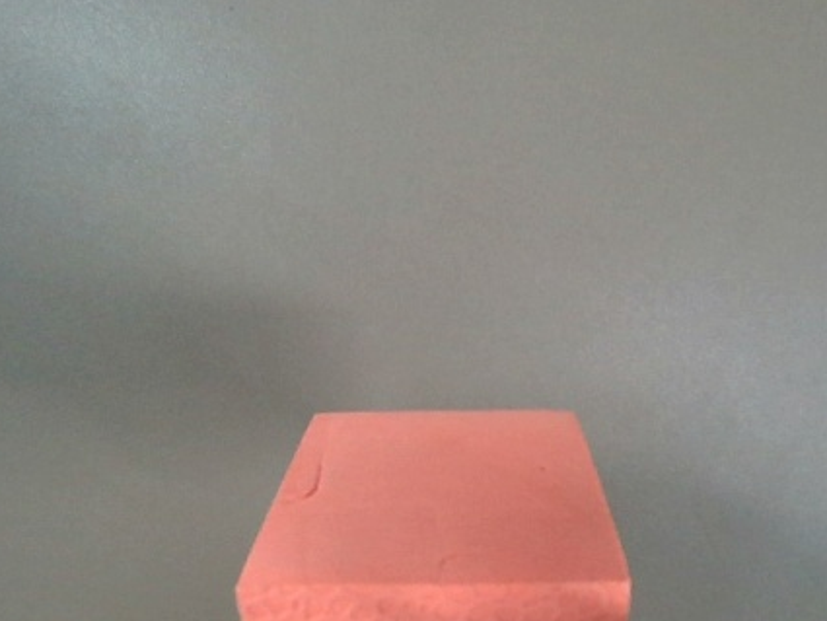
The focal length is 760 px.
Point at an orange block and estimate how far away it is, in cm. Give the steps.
Position in the image: (434, 586)
Edges: (242, 618), (625, 618)
Apparent size = 625 − 242 = 383 px
Actual size ≈ 5.9 cm
Distance = focal length × actual size ÷ apparent size = 760 × 5.9 ÷ 383 = 11.7 cm
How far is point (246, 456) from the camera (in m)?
0.316
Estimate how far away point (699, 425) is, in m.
0.337
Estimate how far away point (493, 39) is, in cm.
30.4
